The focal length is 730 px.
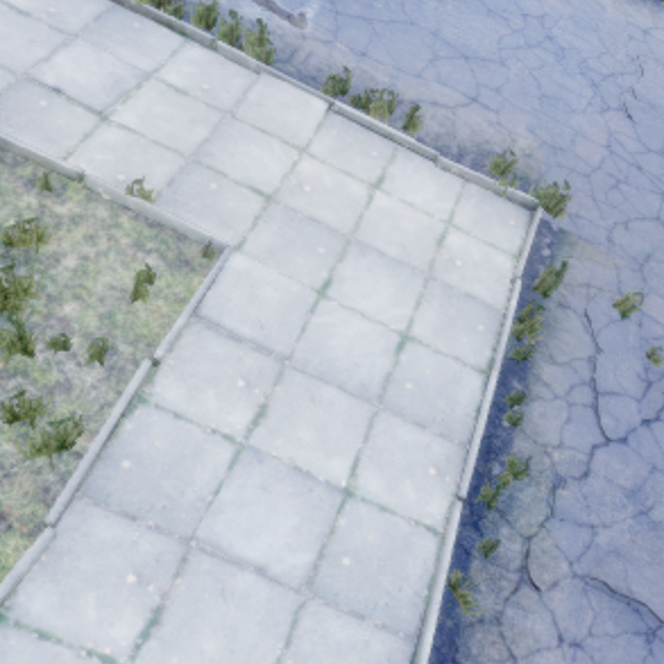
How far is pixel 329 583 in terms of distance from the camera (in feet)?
19.6

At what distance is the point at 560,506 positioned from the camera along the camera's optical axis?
6.96 metres

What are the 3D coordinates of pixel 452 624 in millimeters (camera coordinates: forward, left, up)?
(6023, -1046, -2498)

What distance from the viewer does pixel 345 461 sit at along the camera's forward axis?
21.9 feet

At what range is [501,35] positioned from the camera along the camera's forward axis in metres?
12.3

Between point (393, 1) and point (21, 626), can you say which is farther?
point (393, 1)

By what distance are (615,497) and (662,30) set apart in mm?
11393

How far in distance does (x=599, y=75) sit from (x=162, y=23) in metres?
7.44

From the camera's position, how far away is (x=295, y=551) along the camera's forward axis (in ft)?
19.8

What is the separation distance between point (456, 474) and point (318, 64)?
6221 millimetres

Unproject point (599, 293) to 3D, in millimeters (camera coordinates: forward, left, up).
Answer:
(8904, -3417, 478)

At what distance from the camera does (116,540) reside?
576 cm

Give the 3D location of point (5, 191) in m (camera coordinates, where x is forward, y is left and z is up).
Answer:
(7.47, 3.13, 1.35)

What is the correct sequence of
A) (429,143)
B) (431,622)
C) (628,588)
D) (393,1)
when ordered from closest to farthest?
(431,622) < (628,588) < (429,143) < (393,1)

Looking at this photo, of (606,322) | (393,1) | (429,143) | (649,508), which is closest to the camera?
(649,508)

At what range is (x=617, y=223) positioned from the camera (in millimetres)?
10103

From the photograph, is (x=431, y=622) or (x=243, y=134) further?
(x=243, y=134)

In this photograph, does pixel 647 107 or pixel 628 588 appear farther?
pixel 647 107

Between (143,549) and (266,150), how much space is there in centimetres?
501

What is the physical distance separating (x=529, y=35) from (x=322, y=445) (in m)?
9.28

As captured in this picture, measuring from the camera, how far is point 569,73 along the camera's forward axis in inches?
482

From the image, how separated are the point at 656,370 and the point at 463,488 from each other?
135 inches

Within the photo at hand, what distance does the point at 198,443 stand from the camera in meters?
6.42
